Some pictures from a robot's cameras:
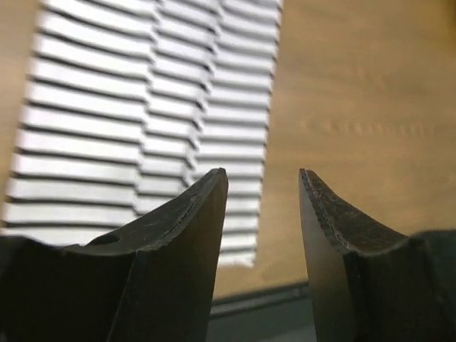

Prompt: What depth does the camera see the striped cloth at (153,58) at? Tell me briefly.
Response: Roughly 12 inches.

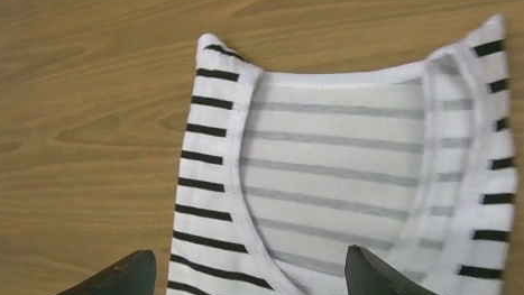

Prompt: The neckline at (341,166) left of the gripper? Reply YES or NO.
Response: NO

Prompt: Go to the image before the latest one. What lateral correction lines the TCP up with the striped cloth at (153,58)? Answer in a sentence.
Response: My estimate is 4 inches to the left.

